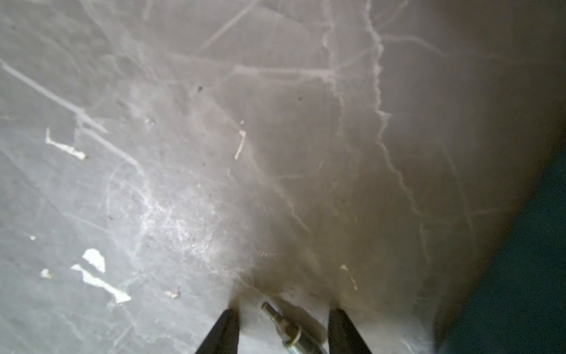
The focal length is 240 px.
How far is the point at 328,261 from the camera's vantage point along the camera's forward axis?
0.088 meters

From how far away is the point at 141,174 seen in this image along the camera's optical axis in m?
0.079

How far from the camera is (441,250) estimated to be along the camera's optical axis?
0.283 feet

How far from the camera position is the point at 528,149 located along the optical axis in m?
0.077

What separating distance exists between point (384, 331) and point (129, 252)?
4.15 inches

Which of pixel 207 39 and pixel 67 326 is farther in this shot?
pixel 67 326

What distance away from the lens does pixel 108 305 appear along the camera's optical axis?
0.303ft

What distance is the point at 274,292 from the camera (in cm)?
9.1

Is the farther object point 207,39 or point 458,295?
point 458,295

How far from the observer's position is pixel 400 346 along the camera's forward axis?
98 mm

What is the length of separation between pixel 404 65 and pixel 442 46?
11 mm

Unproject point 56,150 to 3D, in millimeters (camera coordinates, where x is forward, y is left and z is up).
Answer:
(76, 74, 8)

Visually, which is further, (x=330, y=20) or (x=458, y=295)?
(x=458, y=295)

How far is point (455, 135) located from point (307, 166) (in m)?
0.047

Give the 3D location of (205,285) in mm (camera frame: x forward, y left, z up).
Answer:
(90, 30, -40)

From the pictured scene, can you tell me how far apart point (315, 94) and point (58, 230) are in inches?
3.98

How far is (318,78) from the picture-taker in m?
0.072

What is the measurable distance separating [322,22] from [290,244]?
66 mm

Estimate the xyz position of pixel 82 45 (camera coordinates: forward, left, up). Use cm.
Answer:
(6.9, 5.8, 3.5)

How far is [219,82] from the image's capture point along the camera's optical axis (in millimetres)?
72

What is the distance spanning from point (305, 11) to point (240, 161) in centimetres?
4.4
